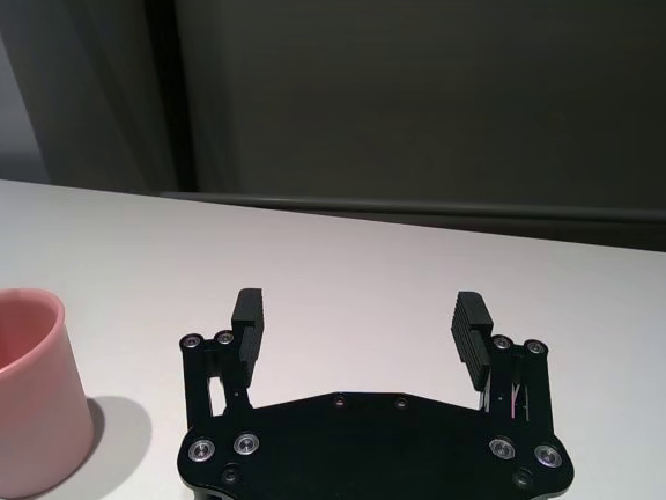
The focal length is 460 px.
Point to the cup, then give the depth in centimeters. Don't guess: give null if it isn't shown. -> [8, 391], 18.6 centimeters
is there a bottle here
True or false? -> False.
